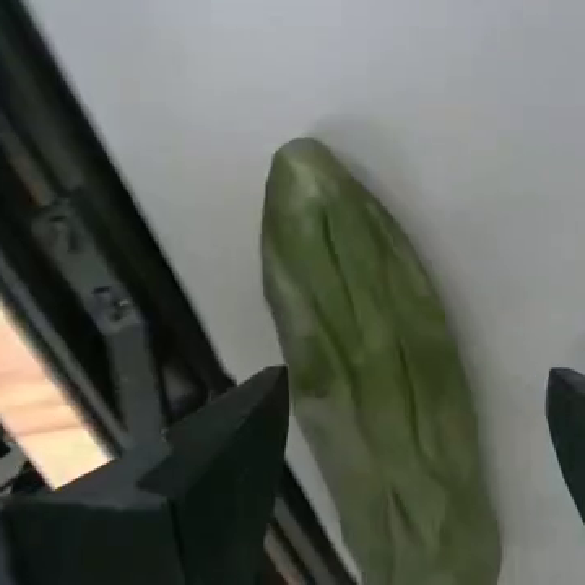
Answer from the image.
Question: If you push the dark frame rail at (91,293) sideways from its right side, as seen from the camera, does it move toward the gripper or away from the gripper?
Answer: away from the gripper

Question: Suppose someone rolled the cucumber at (368,374) directly at the dark frame rail at (91,293). Would it head toward the right or left of the photo?
Answer: left

